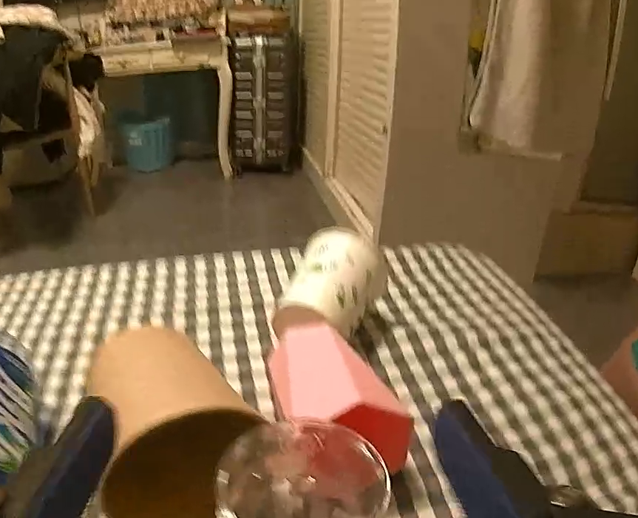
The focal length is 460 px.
> Tell me the distance between point [560, 261] and point [477, 140]. (Unit: feet) Tell me briefly.
Best guess: 2.0 ft.
> For the log: distance between point [30, 151] and point [521, 273] (feet)? Answer in a sentence.
They're about 7.2 ft apart.
> How far away from the viewer does point [521, 273] sit (feet)? Tell me briefly.
Roughly 4.7 ft from the viewpoint.
> Range to point [19, 103] (feet)? Tell me briefly.
About 3.8 ft.
> Which of point [325, 264] and point [153, 133] is at the front, depth-wise? Tell me briefly.
Point [325, 264].
> Which is nearer to us in this shot, point [560, 261] or point [477, 140]? Answer in a sentence.
That would be point [477, 140].
> Need depth of point [30, 151] from the camera. (Unit: feet) Tell me briefly.
Looks like 6.1 ft.
